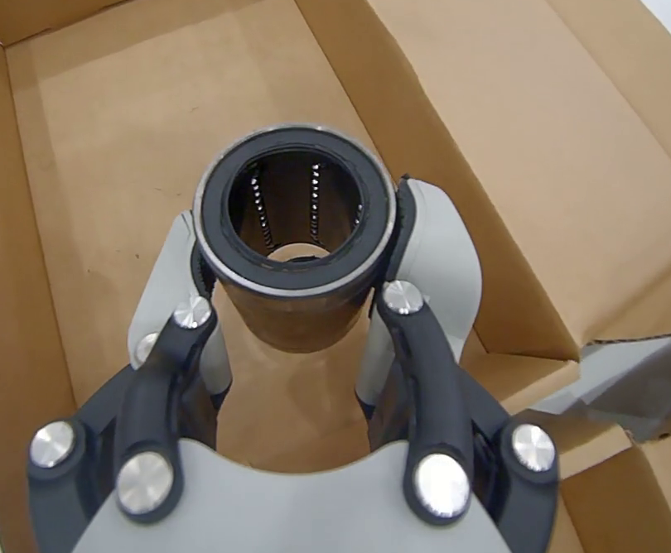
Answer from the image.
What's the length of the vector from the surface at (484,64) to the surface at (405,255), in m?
0.149

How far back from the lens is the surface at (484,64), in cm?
19.1

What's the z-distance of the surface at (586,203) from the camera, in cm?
18.1

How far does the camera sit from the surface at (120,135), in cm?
22.6

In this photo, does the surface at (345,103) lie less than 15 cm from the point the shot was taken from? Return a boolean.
False

